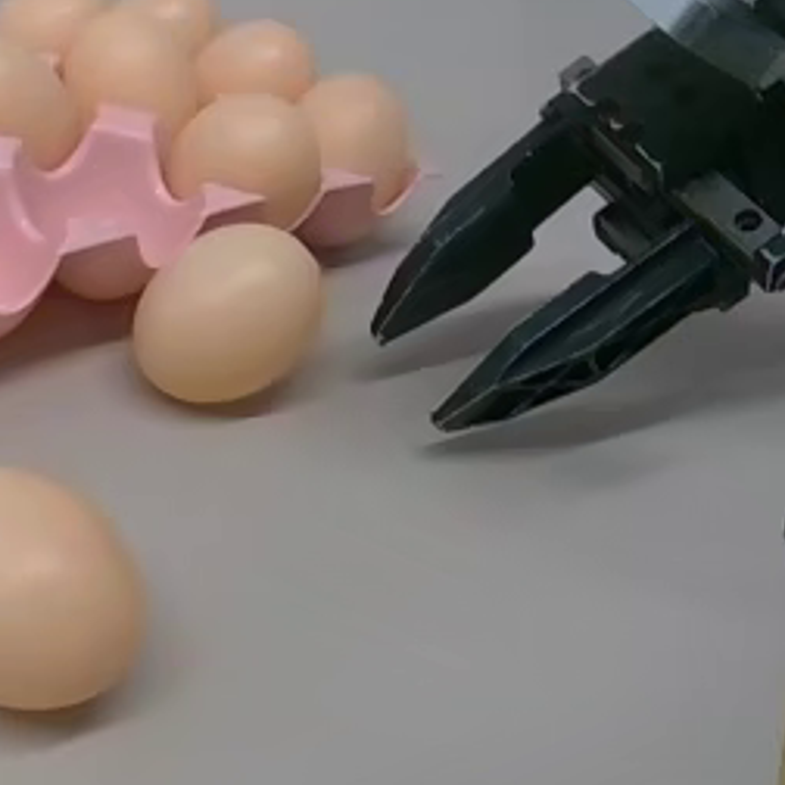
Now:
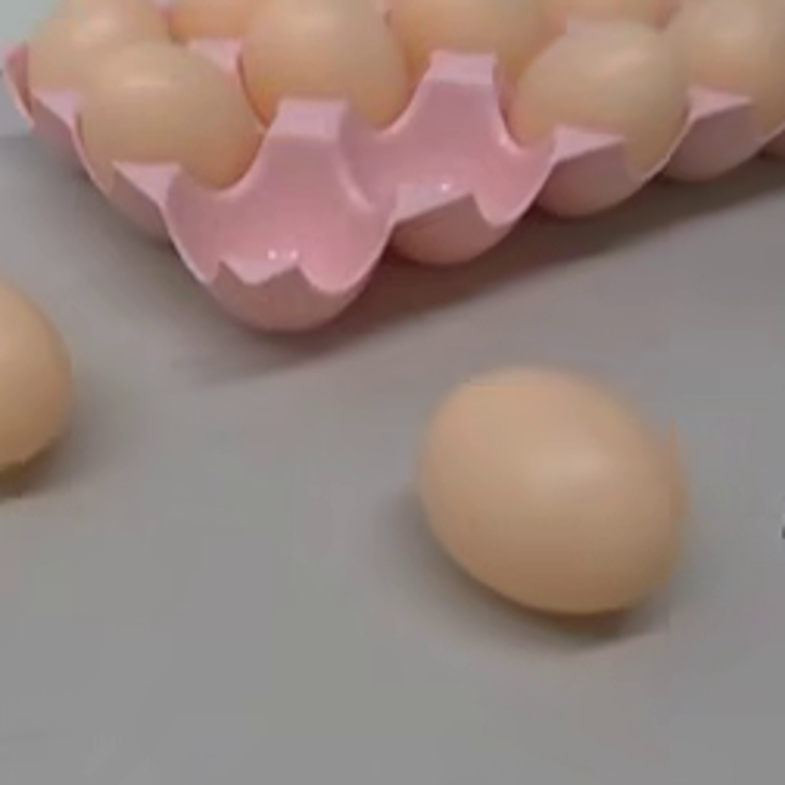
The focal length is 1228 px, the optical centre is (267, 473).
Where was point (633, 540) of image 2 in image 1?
[95, 642]
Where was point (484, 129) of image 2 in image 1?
[2, 213]
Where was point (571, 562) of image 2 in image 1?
[33, 667]
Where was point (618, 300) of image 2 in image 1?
[133, 386]
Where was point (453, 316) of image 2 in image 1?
out of view
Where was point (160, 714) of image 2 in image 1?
out of view
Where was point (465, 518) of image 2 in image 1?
out of view
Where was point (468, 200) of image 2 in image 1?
out of view
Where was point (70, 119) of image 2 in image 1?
out of view
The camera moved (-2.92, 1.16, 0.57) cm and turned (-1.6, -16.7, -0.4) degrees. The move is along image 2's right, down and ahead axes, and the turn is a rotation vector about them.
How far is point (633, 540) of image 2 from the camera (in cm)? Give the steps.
In image 1: (95, 642)
Lens distortion: small
Corrected for the turn = (95, 642) rotated by (1.6, 16.7, 0.4) degrees = (454, 607)
Disparity in x = 454 − 633 = -179 px
Pixels from centre = 454 − 267 = 187 px
Depth = (focal length × move right − pixels from centre × move ahead) ÷ disparity = (1228 × (-2.92) − 187 × 0.57) ÷ (-179) = (-3585.76 − 106.59) ÷ (-179) = -3692.35 ÷ (-179) = 20.6 cm
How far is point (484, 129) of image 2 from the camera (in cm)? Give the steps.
In image 1: (2, 213)
Lens distortion: small
Corrected for the turn = (2, 213) rotated by (1.6, 16.7, 0.4) degrees = (366, 182)
Disparity in x = 366 − 484 = -118 px
Pixels from centre = 366 − 267 = 99 px
Depth = (focal length × move right − pixels from centre × move ahead) ÷ disparity = (1228 × (-2.92) − 99 × 0.57) ÷ (-118) = (-3585.76 − 56.43) ÷ (-118) = -3642.19 ÷ (-118) = 30.9 cm
